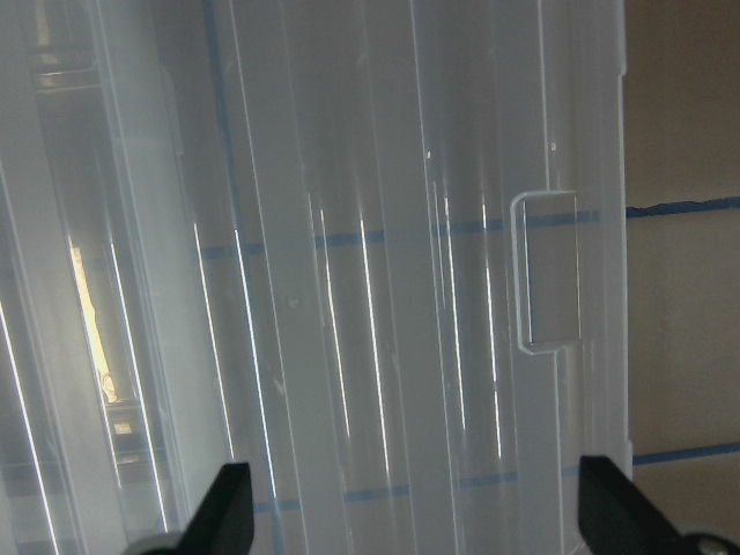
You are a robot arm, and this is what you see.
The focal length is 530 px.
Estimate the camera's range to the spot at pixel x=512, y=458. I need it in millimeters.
502mm
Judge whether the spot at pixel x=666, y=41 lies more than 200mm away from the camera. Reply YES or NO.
YES
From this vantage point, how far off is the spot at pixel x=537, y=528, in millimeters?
518mm
